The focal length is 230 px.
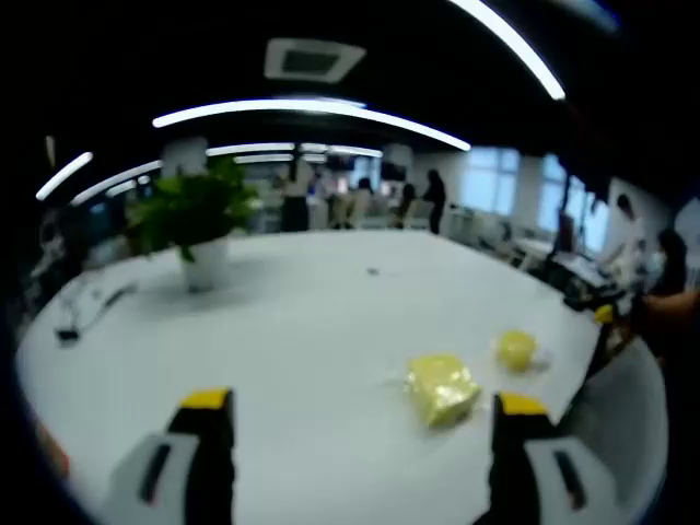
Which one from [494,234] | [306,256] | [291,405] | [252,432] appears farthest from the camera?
[494,234]

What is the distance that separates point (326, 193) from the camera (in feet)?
11.255

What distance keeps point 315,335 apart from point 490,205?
4806 millimetres

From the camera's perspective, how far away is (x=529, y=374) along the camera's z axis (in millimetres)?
308

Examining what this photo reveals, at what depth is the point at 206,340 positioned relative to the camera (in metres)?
0.329

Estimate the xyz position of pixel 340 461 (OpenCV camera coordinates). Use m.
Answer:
(-0.023, 0.187, 0.190)

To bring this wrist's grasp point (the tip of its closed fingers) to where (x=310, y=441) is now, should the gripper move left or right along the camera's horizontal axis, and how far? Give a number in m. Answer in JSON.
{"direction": "left", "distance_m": 0.056}

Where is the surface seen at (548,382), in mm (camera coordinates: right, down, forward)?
(336, 175, 283)

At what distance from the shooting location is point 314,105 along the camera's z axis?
287.3 centimetres

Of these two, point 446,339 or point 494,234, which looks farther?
point 494,234

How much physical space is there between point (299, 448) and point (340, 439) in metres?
0.049

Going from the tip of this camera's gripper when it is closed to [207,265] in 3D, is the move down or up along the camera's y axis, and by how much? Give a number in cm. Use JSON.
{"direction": "up", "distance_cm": 9.9}

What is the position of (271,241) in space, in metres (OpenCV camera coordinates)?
(-0.394, -0.191, 0.932)

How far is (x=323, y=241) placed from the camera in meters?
0.965

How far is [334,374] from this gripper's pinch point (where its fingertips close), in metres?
0.206

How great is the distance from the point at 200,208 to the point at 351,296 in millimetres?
410

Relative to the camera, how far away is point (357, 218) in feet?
8.899

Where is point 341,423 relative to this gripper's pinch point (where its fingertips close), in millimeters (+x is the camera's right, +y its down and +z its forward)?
(-22, 115, 113)

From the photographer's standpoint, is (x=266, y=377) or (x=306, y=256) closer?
(x=266, y=377)

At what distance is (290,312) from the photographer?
450mm

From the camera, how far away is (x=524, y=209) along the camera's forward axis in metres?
3.337

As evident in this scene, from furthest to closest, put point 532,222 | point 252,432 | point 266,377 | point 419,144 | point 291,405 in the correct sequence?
1. point 419,144
2. point 532,222
3. point 266,377
4. point 291,405
5. point 252,432

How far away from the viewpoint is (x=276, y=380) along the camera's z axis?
0.939 feet

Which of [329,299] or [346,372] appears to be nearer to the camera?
[346,372]

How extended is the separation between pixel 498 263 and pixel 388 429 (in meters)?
0.973

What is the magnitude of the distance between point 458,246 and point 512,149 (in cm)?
409.1

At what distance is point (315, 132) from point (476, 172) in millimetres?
3923
